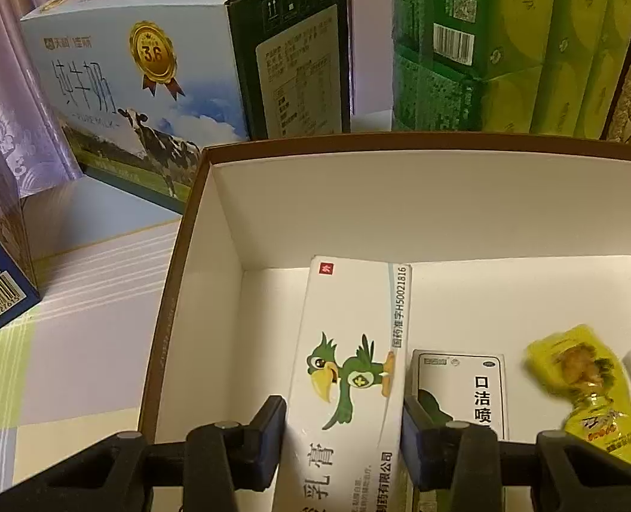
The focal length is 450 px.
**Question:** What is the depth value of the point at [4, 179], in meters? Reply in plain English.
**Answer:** Seen from the camera, the point at [4, 179] lies at a depth of 0.388 meters.

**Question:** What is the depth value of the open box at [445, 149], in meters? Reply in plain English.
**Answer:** Seen from the camera, the open box at [445, 149] lies at a depth of 0.252 meters.

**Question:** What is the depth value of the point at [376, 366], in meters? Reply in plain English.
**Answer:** Seen from the camera, the point at [376, 366] lies at a depth of 0.141 meters.

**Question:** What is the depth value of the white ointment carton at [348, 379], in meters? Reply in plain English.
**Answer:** Seen from the camera, the white ointment carton at [348, 379] lies at a depth of 0.139 meters.

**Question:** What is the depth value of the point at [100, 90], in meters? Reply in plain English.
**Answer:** Seen from the camera, the point at [100, 90] lies at a depth of 0.313 meters.

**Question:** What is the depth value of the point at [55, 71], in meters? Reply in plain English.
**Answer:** Seen from the camera, the point at [55, 71] lies at a depth of 0.329 meters.

